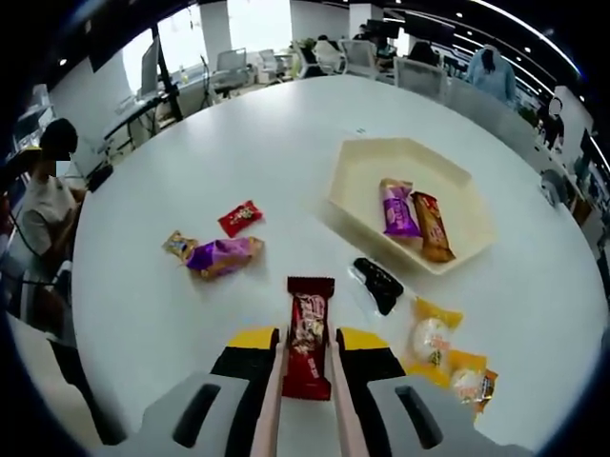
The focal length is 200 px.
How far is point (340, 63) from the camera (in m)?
2.256
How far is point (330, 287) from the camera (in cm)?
15.4
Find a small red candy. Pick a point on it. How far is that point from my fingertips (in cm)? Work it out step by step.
Where the fingertips would meet: at (324, 317), depth ≈ 12.8 cm
Small red candy: at (241, 217), depth ≈ 19.7 cm
Forward = object depth - fingertip depth = 19.7 - 12.8 = 6.9 cm
Right of the fingertips ≈ -7.9 cm
Down from the fingertips ≈ -7.3 cm
Distance = √(forward² + right² + down²) = √(6.9² + (-7.9)² + (-7.3)²) = 12.8 cm
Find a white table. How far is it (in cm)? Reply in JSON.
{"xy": [287, 124], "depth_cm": 34.5}
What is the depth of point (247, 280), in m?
0.167
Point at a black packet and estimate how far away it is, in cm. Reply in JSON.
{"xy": [377, 284], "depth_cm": 15.8}
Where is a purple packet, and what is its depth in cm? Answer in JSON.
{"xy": [397, 210], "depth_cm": 18.2}
